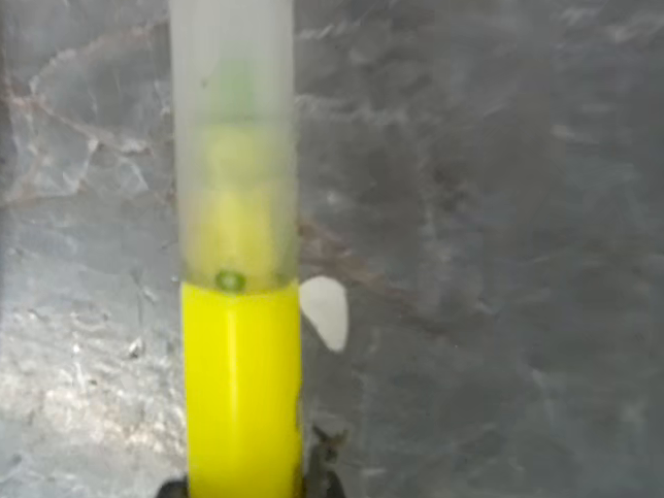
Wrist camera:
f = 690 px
Which would the camera see as farther away: the yellow highlighter seen at column 242, row 378 or point column 527, row 450?
Answer: point column 527, row 450
Is point column 86, row 267 less than 7 cm away from where the picture was taken?
Answer: No
Depth of point column 377, row 222 from the viewer? Measure in centimeters.
Answer: 12.1
Compute the depth of point column 371, row 129 in camera coordinates. Measure in centimeters.
Answer: 11.8
How long would a straight line from point column 586, row 454 to the yellow highlighter seen at column 242, row 378 be? Measure in centimeters.
Answer: 6.8
Say the depth of point column 144, row 214. Measure in centimeters.
Answer: 12.3
